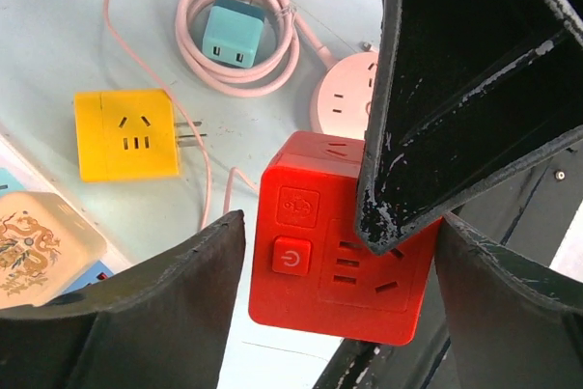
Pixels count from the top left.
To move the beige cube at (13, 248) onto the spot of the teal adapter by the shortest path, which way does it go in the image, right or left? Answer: right
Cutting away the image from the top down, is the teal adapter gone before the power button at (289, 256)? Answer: yes
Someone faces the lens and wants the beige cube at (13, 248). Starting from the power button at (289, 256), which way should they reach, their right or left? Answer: right
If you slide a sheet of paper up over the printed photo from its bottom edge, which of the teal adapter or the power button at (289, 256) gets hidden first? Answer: the power button
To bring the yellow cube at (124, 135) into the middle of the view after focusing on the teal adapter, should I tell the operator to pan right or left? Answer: left
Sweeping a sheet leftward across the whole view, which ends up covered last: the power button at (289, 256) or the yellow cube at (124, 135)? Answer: the yellow cube
